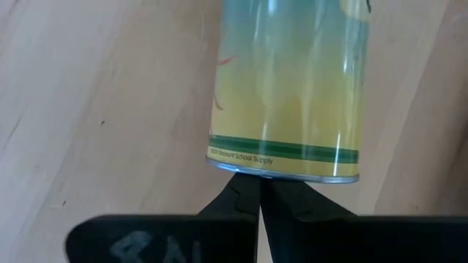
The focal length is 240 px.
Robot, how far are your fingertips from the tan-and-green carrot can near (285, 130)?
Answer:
3.3 cm
